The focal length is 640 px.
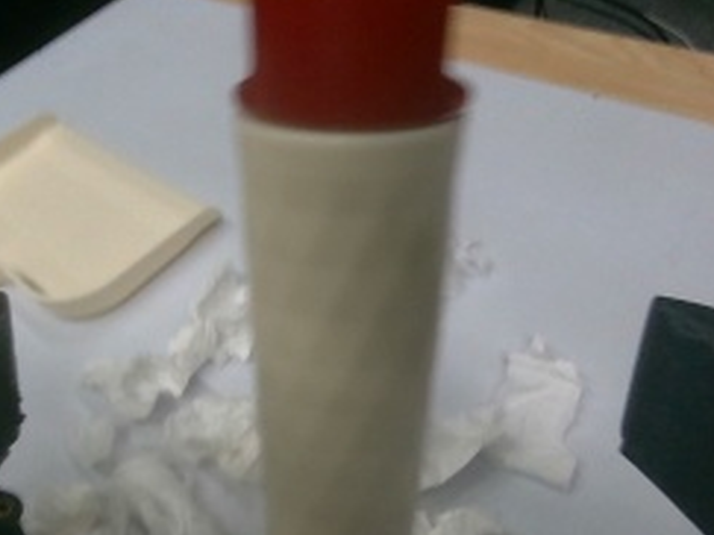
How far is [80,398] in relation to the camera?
27.2 centimetres

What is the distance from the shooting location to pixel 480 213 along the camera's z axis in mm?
332

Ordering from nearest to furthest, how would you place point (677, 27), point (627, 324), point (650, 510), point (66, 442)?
point (650, 510), point (66, 442), point (627, 324), point (677, 27)

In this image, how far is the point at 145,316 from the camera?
0.30m

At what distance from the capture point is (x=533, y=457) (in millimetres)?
245

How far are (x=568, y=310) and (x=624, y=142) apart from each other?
4.64 inches

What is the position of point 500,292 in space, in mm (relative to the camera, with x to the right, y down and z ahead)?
(62, 11, 298)

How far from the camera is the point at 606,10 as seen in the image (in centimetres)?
168.5

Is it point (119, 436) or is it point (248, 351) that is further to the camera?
point (248, 351)

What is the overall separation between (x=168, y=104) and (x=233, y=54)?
6.7 cm

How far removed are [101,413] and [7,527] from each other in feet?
0.42

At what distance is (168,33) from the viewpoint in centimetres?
49.0

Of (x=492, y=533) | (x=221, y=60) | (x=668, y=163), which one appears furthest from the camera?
(x=221, y=60)

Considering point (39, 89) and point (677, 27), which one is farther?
point (677, 27)

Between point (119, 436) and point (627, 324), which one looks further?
point (627, 324)

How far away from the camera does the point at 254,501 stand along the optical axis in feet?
0.78

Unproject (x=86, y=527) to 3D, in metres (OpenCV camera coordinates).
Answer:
(-0.104, 0.101, 0.232)

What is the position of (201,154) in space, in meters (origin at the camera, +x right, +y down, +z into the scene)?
(-0.096, -0.069, 0.384)

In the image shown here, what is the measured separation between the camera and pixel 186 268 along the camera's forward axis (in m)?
0.32

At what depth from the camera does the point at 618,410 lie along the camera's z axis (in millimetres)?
257

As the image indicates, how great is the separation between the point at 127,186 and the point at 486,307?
21.4 centimetres

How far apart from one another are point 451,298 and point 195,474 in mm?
136

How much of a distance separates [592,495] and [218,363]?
154 millimetres
